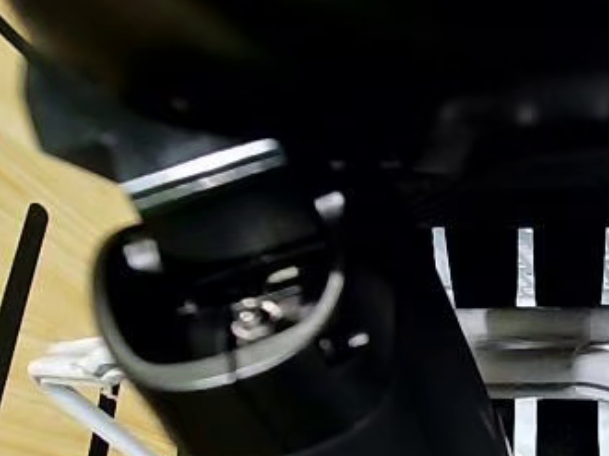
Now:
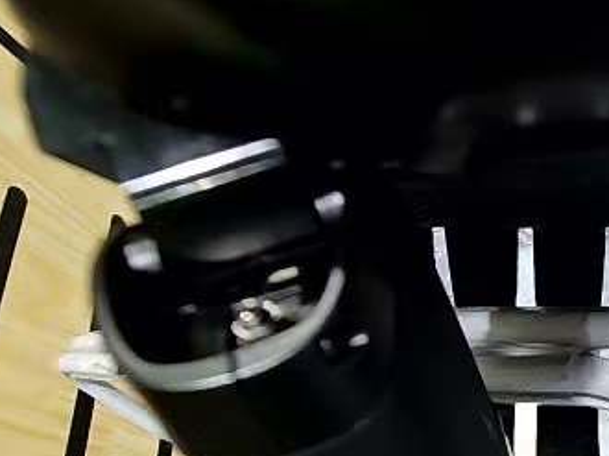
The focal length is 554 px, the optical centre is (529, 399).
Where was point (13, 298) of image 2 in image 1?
[34, 319]
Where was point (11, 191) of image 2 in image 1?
[33, 207]
